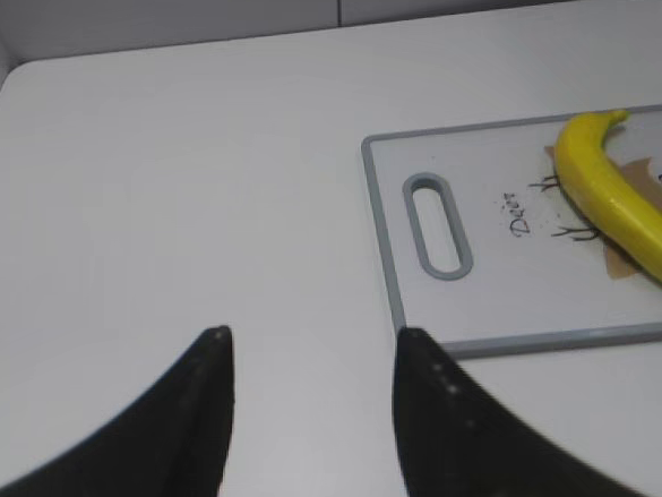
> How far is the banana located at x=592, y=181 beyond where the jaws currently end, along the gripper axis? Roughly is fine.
Roughly 12 in ahead of the tips.
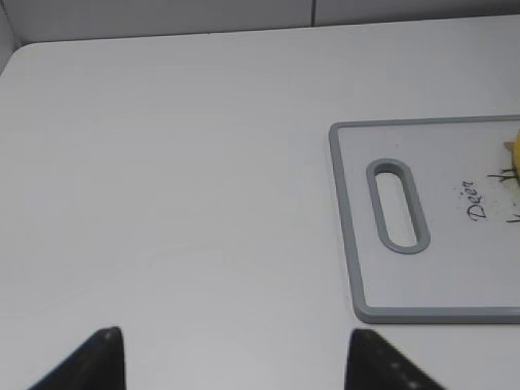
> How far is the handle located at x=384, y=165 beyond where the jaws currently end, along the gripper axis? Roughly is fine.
Roughly 14 in ahead of the tips.
